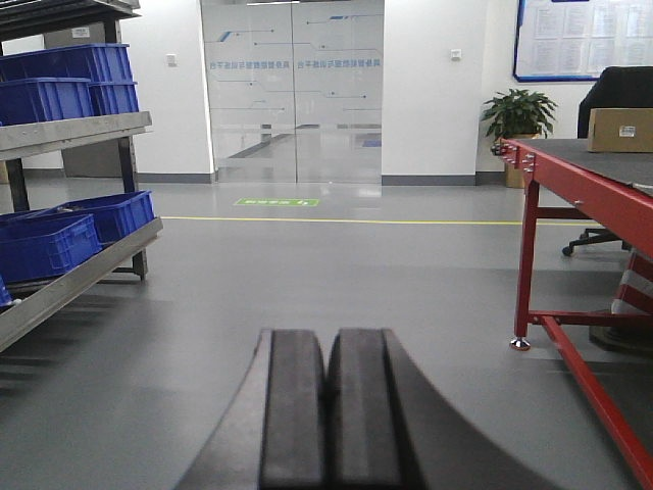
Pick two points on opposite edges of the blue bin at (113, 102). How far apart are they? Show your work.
Physical span ≈ 13.0 cm
Endpoints: (112, 83), (115, 113)
Span in pixels = sqrt((115 - 112)^2 + (113 - 83)^2) = 30 px
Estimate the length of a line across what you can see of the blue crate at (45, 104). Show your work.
Physical span ≈ 14.2 cm
Endpoints: (42, 78), (47, 121)
Span in pixels = sqrt((47 - 42)^2 + (121 - 78)^2) = 43 px
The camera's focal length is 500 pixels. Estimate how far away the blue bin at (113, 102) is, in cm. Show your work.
Depth = focal length * physical span / span in pixels = 500 * 13.0 / 30 = 216.7 cm
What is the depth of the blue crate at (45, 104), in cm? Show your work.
Depth = focal length * physical span / span in pixels = 500 * 14.2 / 43 = 165.1 cm
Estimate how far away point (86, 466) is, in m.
1.416
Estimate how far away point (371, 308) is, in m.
2.350
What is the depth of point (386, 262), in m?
2.948
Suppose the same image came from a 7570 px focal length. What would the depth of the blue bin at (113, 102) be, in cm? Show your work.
Depth = focal length * physical span / span in pixels = 7570 * 13.0 / 30 = 3280.3 cm
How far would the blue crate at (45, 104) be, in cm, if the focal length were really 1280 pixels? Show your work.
Depth = focal length * physical span / span in pixels = 1280 * 14.2 / 43 = 422.7 cm
